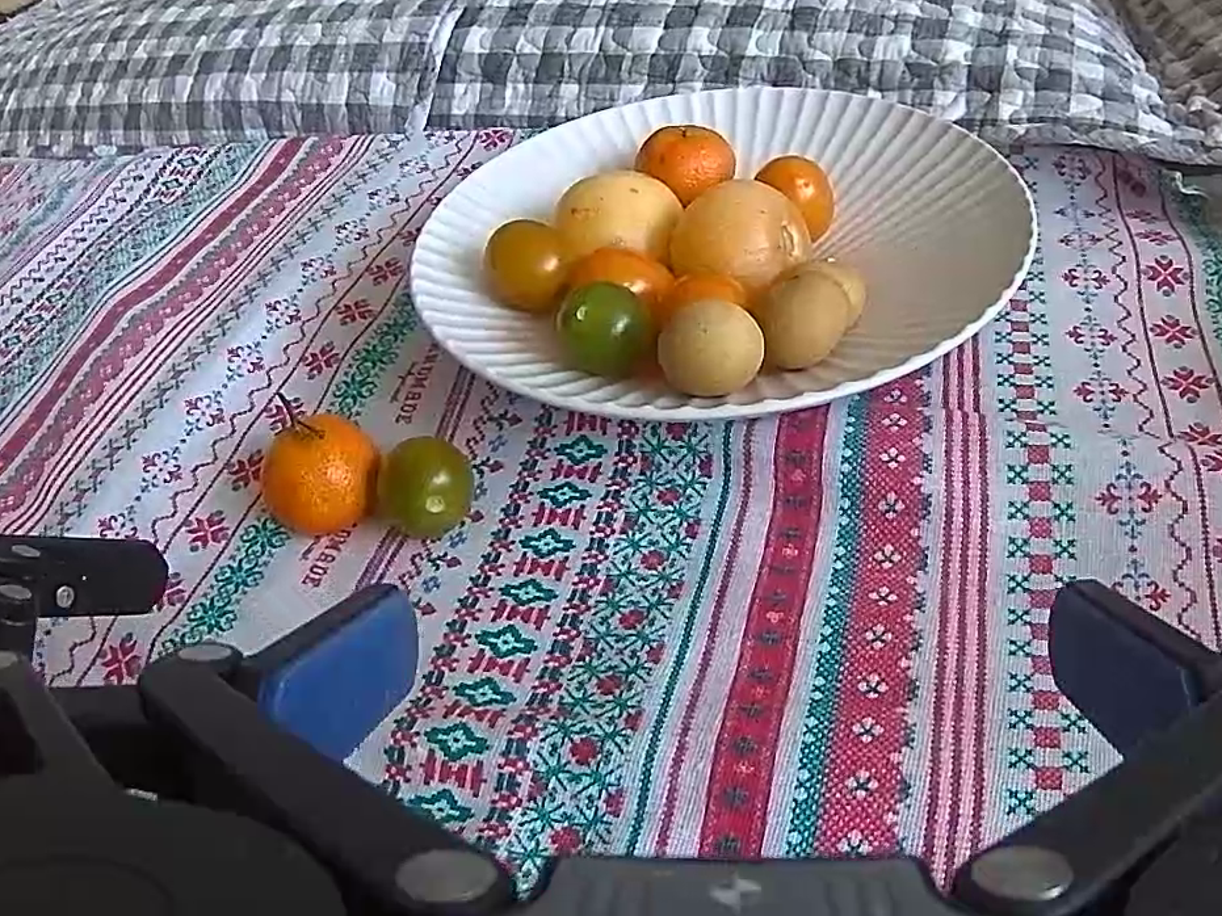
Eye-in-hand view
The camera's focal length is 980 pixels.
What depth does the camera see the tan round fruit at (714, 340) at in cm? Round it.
It's about 25 cm away.
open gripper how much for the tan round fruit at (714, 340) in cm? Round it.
3 cm wide.
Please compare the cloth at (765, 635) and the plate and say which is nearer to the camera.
It's the cloth.
